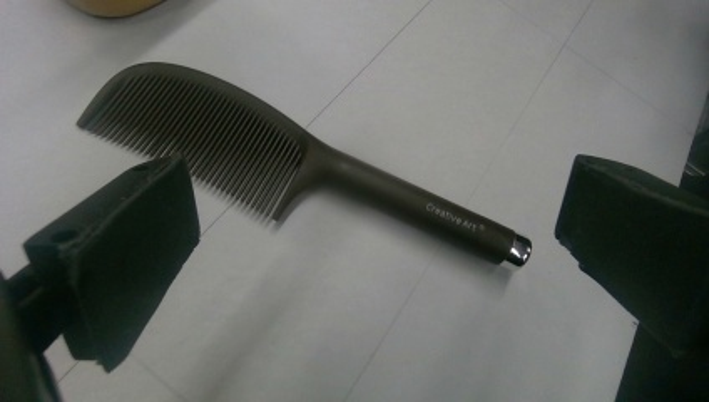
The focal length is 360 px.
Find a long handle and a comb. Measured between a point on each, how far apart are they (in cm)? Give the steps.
Long handle: pixel (392, 195), depth ≈ 16.8 cm
Comb: pixel (166, 111), depth ≈ 17.7 cm
Gap across the image ≈ 11.7 cm
Depth gap = 17.7 - 16.8 = 0.9 cm
Total distance = √(gap across the image² + depth gap²) = √(11.7² + 0.9²) = 11.7 cm
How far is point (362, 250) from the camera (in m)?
0.172
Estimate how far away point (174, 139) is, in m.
0.173
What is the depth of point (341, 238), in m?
0.172
